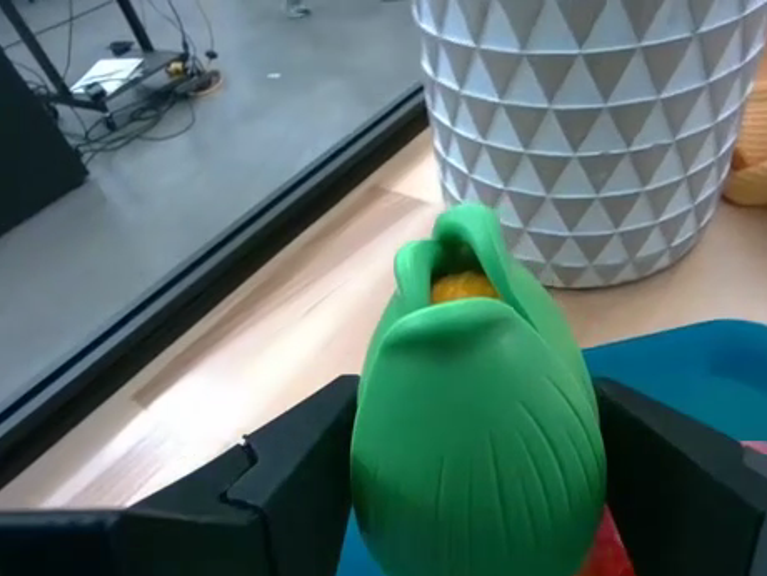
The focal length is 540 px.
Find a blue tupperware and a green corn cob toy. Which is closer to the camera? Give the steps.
Blue tupperware: at (737, 374), depth ~ 13.8 cm
Green corn cob toy: at (477, 456), depth ~ 7.3 cm
Compare the depths: 7.3 < 13.8
Closer to the camera: green corn cob toy
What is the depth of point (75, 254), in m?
1.806
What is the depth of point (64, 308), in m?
1.614
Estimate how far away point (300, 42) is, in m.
2.811
